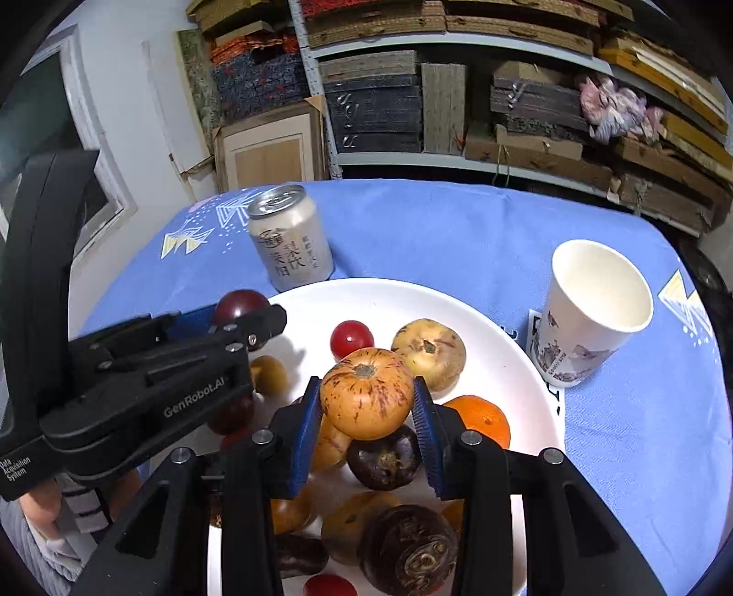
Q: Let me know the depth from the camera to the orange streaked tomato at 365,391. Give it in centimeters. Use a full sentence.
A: The z-distance from the camera to the orange streaked tomato at 365,391 is 10 cm.
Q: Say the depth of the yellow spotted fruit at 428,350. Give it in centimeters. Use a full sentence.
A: In this image, the depth of the yellow spotted fruit at 428,350 is roughly 15 cm.
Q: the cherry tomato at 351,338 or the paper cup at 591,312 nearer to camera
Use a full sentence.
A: The cherry tomato at 351,338 and the paper cup at 591,312 differ in depth, and the closer of them is the paper cup.
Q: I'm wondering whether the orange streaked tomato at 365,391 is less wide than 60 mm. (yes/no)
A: yes
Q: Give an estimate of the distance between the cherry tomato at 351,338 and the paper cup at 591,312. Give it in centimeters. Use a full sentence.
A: The vector from the cherry tomato at 351,338 to the paper cup at 591,312 has a length of 14 cm.
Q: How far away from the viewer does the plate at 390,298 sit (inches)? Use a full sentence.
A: Along the camera's viewing axis, the plate at 390,298 is 8 in out.
